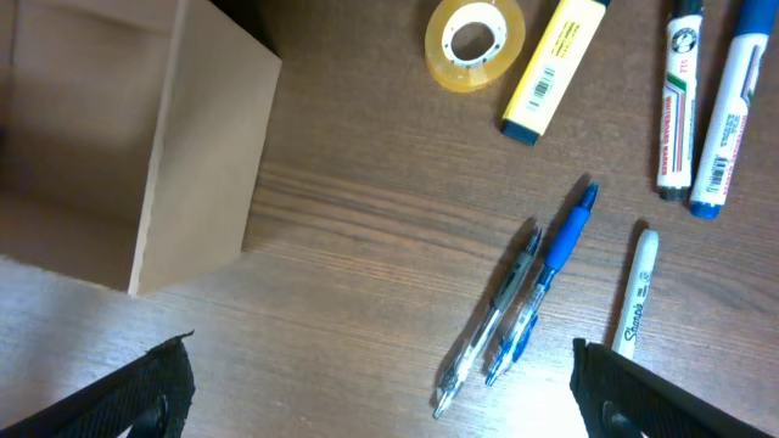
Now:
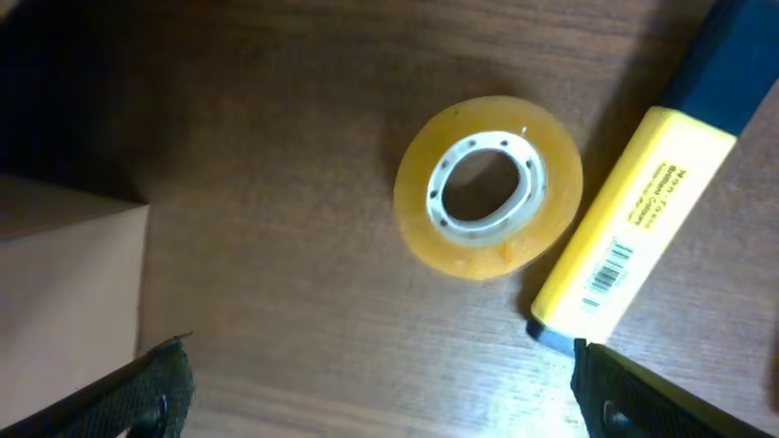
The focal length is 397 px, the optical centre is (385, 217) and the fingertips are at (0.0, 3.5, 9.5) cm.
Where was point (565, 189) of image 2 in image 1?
[516, 34]
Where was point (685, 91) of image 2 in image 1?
out of view
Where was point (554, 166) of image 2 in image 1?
[509, 20]
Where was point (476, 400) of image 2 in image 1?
[469, 187]
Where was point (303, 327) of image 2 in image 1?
[364, 137]
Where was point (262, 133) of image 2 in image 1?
[351, 18]
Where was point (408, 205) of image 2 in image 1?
[432, 44]
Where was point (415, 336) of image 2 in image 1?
[432, 142]
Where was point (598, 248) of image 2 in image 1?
[536, 70]
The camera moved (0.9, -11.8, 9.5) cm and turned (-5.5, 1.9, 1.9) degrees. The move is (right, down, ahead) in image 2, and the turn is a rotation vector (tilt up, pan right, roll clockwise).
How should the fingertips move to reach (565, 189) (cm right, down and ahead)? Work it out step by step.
Match in image 1: (516, 34)
Lens distortion: small
Corrected for the turn = (516, 34) rotated by (5.5, -1.9, -1.9) degrees = (501, -17)
Shift in y = -17 - 189 = -206 px
Pixels from centre = -17 - 217 = -234 px
Depth = (focal length * move down - pixels from centre * move ahead) / shift = (397 * (-11.8) - (-234) * 9.5) / (-206) = (-4684.6 - (-2223)) / (-206) = -2461.6 / (-206) = 11.9 cm
Right of the camera = (x - centre x) * depth / focal length = (565 - 385) * 11.9 / 397 = 5.4 cm
Down from the camera = (y - centre y) * depth / focal length = (189 - 217) * 11.9 / 397 = -0.8 cm
From the fingertips = (right, down, depth) - fingertips = (5.4, -0.8, 11.9) - (0.0, 3.5, 9.5) = (5.4, -4.3, 2.4) cm
If I closed now, would that point be between the fingertips? no
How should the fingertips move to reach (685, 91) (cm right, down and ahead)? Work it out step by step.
Match in image 1: out of view, so can't triangulate
Estimated depth: about 11.1 cm
Right of the camera = (x - centre x) * depth / focal length = (685 - 385) * 11.1 / 397 = 8.4 cm
Down from the camera = (y - centre y) * depth / focal length = (91 - 217) * 11.1 / 397 = -3.5 cm
From the fingertips = (right, down, depth) - fingertips = (8.4, -3.5, 11.1) - (0.0, 3.5, 9.5) = (8.4, -7.0, 1.6) cm
If I closed now, would that point be between the fingertips? no
